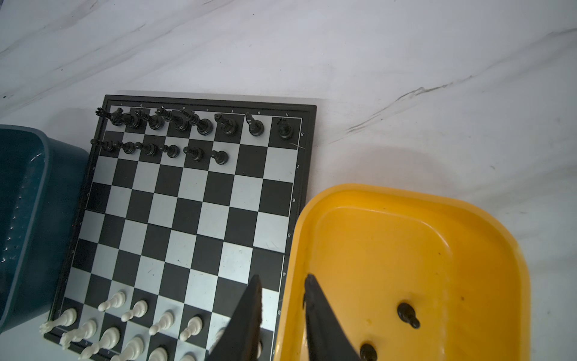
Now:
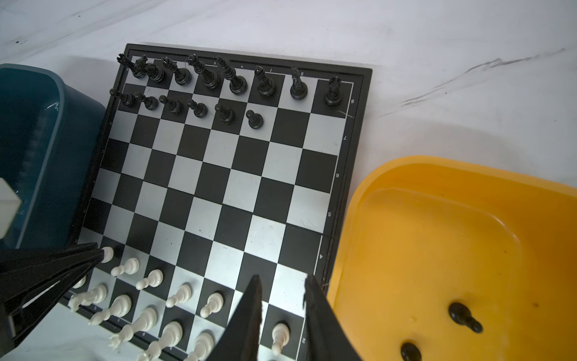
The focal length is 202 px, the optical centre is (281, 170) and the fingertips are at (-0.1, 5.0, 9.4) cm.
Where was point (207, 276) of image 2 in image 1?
[187, 302]
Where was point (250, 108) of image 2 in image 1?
[215, 146]
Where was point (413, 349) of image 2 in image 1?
[369, 349]
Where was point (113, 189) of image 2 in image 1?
[99, 229]
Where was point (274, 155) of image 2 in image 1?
[239, 186]
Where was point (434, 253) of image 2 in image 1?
[382, 261]
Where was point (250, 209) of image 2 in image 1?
[221, 237]
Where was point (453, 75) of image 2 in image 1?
[387, 103]
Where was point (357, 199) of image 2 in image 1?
[301, 223]
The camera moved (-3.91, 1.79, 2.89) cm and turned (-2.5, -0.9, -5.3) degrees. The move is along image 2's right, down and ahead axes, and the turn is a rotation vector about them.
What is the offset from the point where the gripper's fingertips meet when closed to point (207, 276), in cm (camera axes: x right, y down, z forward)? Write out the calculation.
Same point in image 1: (187, 302)
Lens distortion: small
With the camera's turn undone = (187, 302) rotated by (2.5, 0.9, 5.3) degrees = (182, 280)
Disparity in x = 182 - 207 = -25 px
Pixels from centre = 182 - 281 = -99 px
Depth = (focal length * move right - pixels from centre * move ahead) / disparity = (202 * (-3.91) - (-99) * 2.89) / (-25) = (-789.82 - (-286.11)) / (-25) = -503.71 / (-25) = 20.1 cm
Right of the camera: about -7.3 cm
Down from the camera: about 9.9 cm
Offset = (right, down, depth) - fingertips = (-7.3, 9.9, 20.1) - (-0.1, 5.0, 9.4) = (-7.2, 4.9, 10.7) cm
If I closed now, would that point be between the fingertips? no
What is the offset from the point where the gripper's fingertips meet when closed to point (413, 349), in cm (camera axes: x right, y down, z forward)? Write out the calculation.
Same point in image 1: (369, 349)
Lens distortion: small
With the camera's turn undone = (369, 349) rotated by (2.5, 0.9, 5.3) degrees = (353, 342)
Disparity in x = 353 - 413 = -60 px
Pixels from centre = 353 - 281 = 72 px
Depth = (focal length * move right - pixels from centre * move ahead) / disparity = (202 * (-3.91) - 72 * 2.89) / (-60) = (-789.82 - 208.08) / (-60) = -997.9 / (-60) = 16.6 cm
Right of the camera: about 10.9 cm
Down from the camera: about 13.8 cm
Offset = (right, down, depth) - fingertips = (10.9, 13.8, 16.6) - (-0.1, 5.0, 9.4) = (11.0, 8.8, 7.2) cm
If I closed now, would that point be between the fingertips? no
